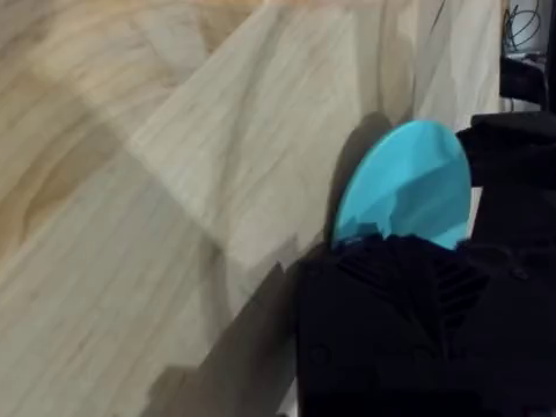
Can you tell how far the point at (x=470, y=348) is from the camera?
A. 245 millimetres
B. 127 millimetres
B. 127 millimetres
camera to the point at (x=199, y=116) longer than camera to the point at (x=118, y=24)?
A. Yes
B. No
A. Yes
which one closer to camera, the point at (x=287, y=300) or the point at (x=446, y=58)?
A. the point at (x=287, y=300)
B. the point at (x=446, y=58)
A. the point at (x=287, y=300)
